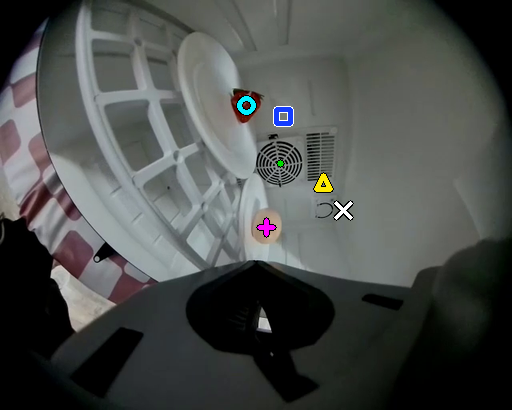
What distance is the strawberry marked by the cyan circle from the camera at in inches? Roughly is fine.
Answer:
4 inches
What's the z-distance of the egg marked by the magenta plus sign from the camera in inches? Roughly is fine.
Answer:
6 inches
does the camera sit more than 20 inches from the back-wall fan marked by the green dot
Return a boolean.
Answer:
false
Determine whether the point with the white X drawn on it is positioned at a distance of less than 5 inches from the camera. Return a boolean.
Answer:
false
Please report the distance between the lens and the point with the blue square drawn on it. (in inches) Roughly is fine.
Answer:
6 inches
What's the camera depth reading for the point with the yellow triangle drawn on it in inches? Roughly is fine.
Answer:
8 inches
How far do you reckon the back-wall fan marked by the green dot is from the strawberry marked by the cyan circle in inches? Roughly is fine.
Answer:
4 inches
